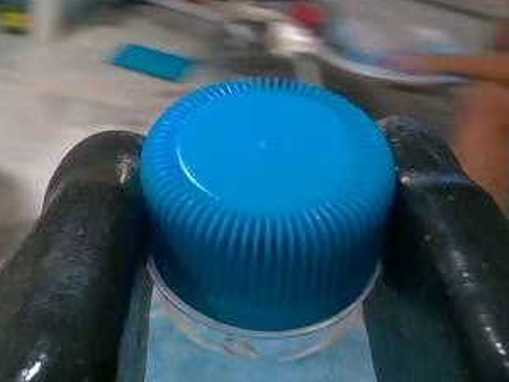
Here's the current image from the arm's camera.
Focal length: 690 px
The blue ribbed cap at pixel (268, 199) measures 1.1 in across.
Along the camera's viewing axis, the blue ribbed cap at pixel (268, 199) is 2.9 in out.
